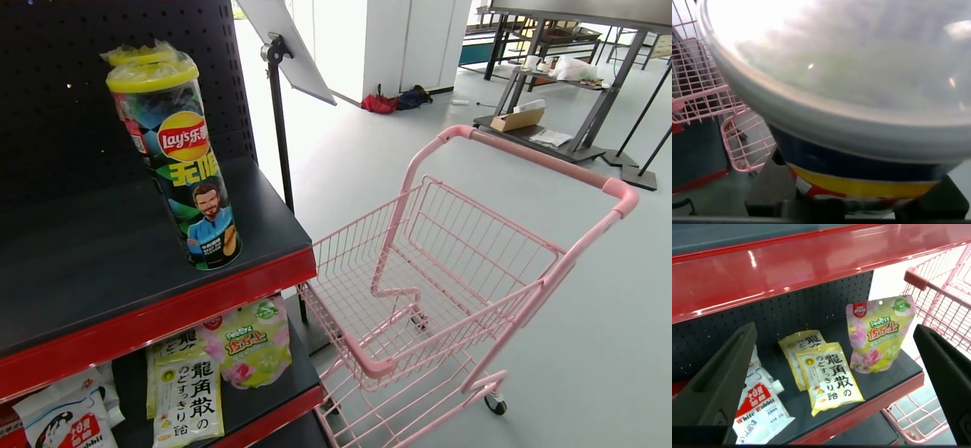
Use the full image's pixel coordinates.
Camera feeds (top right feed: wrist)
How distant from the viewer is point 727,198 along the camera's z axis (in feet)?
3.190

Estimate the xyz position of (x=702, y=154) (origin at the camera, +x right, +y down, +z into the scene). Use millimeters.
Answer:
(-538, 193, 934)

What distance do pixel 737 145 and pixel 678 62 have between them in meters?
0.533

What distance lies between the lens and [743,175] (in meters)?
1.015

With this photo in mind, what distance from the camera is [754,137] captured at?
41.13 inches

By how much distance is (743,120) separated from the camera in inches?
43.13

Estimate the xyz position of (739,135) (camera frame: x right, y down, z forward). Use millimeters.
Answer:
(-411, 118, 1036)

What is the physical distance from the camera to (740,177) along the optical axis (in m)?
1.011

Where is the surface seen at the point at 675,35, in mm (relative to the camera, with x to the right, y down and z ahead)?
(-422, -223, 601)

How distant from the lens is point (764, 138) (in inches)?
40.70

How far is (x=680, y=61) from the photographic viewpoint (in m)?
0.574

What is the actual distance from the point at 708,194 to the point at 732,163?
0.209 m

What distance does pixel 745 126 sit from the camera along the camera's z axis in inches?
42.65

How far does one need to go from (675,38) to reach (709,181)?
645 mm

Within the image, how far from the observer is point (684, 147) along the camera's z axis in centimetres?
93.4
